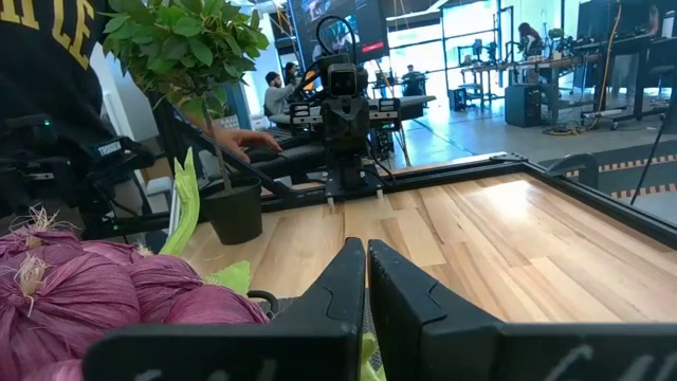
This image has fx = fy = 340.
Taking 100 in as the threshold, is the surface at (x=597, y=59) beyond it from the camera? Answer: Yes.
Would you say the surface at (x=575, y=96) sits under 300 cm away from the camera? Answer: No.
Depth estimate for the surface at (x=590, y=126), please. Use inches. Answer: 158.2 in.
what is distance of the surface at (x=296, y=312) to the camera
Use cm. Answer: 6.1 cm.
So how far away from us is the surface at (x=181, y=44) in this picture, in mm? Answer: 459 mm.
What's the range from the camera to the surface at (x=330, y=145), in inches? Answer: 28.2 in.
